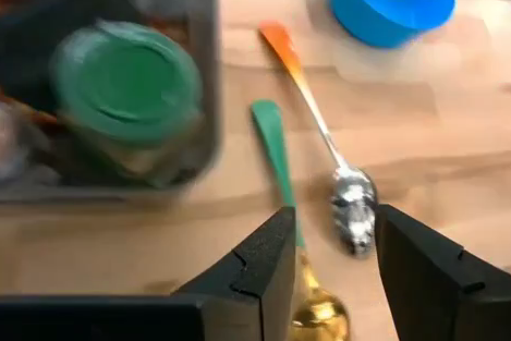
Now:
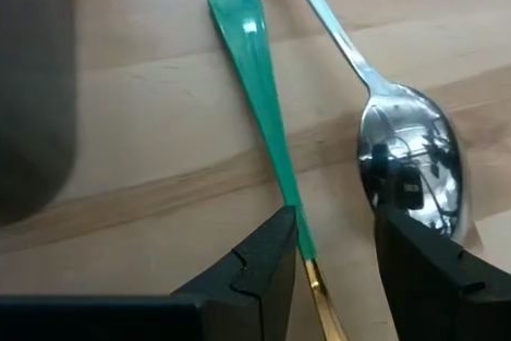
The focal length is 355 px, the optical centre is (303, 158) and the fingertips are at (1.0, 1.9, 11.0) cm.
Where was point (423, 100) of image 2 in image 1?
[361, 172]
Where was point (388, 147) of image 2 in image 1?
[345, 194]
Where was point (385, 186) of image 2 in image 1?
[342, 215]
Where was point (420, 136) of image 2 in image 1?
[359, 191]
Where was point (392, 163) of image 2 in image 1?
[346, 204]
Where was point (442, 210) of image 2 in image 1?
[369, 234]
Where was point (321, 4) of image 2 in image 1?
[317, 113]
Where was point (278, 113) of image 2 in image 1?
[287, 169]
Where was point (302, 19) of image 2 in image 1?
[304, 121]
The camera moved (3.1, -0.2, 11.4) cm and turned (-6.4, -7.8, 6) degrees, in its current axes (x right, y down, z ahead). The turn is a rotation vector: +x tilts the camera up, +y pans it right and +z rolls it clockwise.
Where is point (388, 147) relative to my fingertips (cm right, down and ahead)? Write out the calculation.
Same point in image 1: (345, 194)
Lens distortion: small
Corrected for the turn = (345, 194) rotated by (6.4, 7.8, -6) degrees = (396, 147)
Parallax in x = 396 - 388 = 8 px, too small to triangulate
Estimated depth ≈ 11.6 cm
Right of the camera = (x - centre x) * depth / focal length = (388 - 303) * 11.6 / 355 = 2.8 cm
Down from the camera = (y - centre y) * depth / focal length = (147 - 158) * 11.6 / 355 = -0.4 cm
From the fingertips = (right, down, depth) - fingertips = (2.8, -0.4, 11.6) - (1.0, 1.9, 11.0) = (1.8, -2.3, 0.6) cm
Would closing now pinch that exact spot? no
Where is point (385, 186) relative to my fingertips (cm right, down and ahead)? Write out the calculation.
Same point in image 1: (342, 215)
Lens distortion: small, but there's too little parallax to triangulate reliably
Estimated depth ≈ 11.3 cm
Right of the camera = (x - centre x) * depth / focal length = (385 - 303) * 11.3 / 355 = 2.6 cm
Down from the camera = (y - centre y) * depth / focal length = (186 - 158) * 11.3 / 355 = 0.9 cm
From the fingertips = (right, down, depth) - fingertips = (2.6, 0.9, 11.3) - (1.0, 1.9, 11.0) = (1.6, -1.0, 0.3) cm
Would closing now pinch that exact spot? maybe
